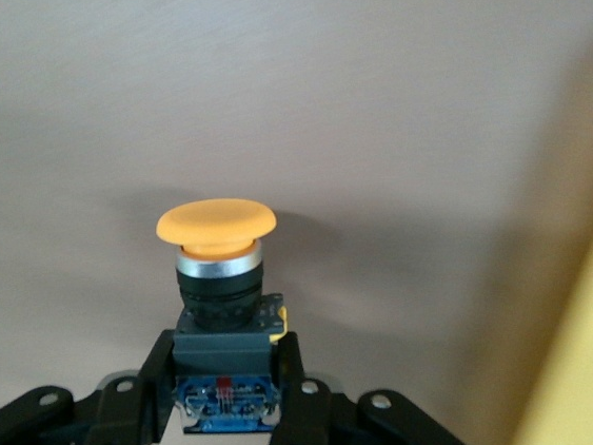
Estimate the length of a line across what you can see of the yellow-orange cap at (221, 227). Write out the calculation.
Actual size ~ 4.0 cm
Opposite edges: (156, 234), (276, 223)
Size in pixels = sqrt((276 - 156)**2 + (234 - 223)**2) = 121 px
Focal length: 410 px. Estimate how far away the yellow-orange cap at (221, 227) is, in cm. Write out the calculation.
Distance from the camera = focal length * actual size / size in pixels = 410 * 4.0 / 121 = 13.6 cm
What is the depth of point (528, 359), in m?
0.19
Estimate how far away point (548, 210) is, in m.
0.18
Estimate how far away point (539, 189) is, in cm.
17.6
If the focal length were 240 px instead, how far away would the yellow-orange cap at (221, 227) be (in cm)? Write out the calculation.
Distance from the camera = focal length * actual size / size in pixels = 240 * 4.0 / 121 = 7.9 cm
